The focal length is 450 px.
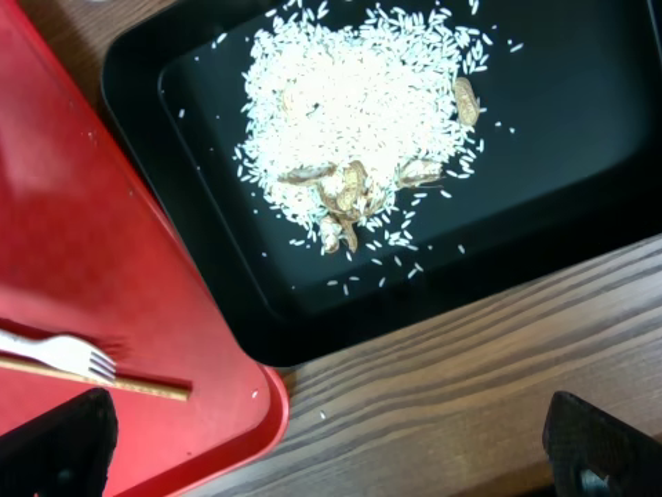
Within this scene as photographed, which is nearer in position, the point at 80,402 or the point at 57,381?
the point at 80,402

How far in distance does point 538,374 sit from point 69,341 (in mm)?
305

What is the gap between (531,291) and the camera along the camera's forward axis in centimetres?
26.7

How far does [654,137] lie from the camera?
0.770 ft

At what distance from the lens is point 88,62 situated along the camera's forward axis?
0.808 ft

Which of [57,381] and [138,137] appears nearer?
[138,137]

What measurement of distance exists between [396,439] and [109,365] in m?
0.20

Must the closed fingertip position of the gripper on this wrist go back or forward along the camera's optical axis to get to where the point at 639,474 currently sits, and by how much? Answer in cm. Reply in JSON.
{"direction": "back", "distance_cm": 2.8}

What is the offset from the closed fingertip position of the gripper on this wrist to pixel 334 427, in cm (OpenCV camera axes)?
(0.3, 8.8, 21.1)

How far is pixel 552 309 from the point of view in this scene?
0.27m

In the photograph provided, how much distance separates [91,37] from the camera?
0.793 feet

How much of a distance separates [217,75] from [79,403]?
20.1cm

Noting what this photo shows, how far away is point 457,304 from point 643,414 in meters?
0.16

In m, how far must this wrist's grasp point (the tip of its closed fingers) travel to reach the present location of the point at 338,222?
0.17

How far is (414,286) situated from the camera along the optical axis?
26.6 centimetres

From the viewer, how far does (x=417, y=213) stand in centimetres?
25.5

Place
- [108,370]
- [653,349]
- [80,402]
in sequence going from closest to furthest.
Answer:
[80,402] → [653,349] → [108,370]

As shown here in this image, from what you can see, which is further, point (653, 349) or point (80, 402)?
point (653, 349)

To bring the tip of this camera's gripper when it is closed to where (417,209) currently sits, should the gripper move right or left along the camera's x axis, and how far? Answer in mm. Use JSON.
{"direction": "right", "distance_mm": 49}

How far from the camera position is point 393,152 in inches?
9.58

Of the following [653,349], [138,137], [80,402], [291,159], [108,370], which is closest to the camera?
[80,402]

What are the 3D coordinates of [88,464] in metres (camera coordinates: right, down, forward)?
(-0.046, 0.041, 0.085)

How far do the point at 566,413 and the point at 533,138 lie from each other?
187 mm

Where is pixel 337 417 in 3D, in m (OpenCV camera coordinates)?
(0.004, 0.115, 0.303)

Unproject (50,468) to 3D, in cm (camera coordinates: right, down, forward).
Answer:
(-4.6, 3.6, 7.3)

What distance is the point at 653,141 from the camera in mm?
235

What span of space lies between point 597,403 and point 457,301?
136 millimetres
